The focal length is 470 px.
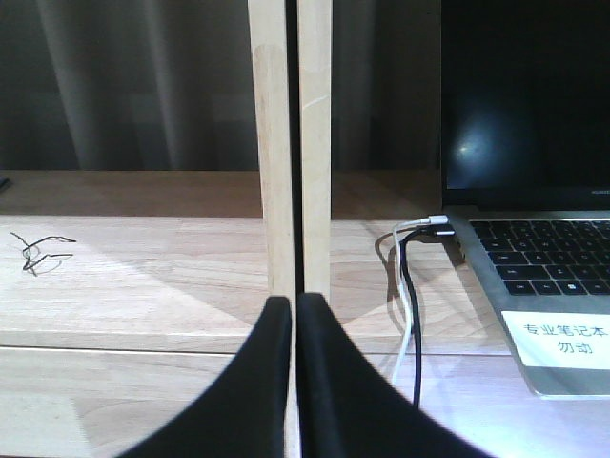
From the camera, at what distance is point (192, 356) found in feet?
1.153

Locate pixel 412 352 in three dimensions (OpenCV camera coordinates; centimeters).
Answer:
(8.4, 10.3, 33.8)

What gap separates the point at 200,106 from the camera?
2.164 feet

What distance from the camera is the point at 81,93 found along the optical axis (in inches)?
25.33

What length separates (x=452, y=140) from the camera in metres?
0.471

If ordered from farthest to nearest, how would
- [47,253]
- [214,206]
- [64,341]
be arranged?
[214,206], [47,253], [64,341]

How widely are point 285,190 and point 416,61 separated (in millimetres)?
400

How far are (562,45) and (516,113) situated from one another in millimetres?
69

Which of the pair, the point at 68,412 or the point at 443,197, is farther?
the point at 443,197

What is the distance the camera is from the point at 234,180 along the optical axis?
580mm

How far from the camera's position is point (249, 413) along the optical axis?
6.8 cm

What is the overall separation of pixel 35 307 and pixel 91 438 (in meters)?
0.126

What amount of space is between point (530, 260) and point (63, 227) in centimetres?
44.1

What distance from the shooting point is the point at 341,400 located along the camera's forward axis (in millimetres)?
72

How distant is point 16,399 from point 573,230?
0.504 m

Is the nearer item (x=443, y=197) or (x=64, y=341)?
(x=64, y=341)

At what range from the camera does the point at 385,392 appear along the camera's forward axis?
7.4cm

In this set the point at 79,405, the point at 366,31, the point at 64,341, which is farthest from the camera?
the point at 366,31

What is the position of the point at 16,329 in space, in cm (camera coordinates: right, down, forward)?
(-20.6, 9.0, 35.2)

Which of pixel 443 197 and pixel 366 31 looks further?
pixel 366 31

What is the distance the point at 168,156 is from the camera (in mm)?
693

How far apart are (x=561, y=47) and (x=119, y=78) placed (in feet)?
1.718

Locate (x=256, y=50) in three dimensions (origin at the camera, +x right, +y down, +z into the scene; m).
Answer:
(-0.019, -0.081, 0.240)
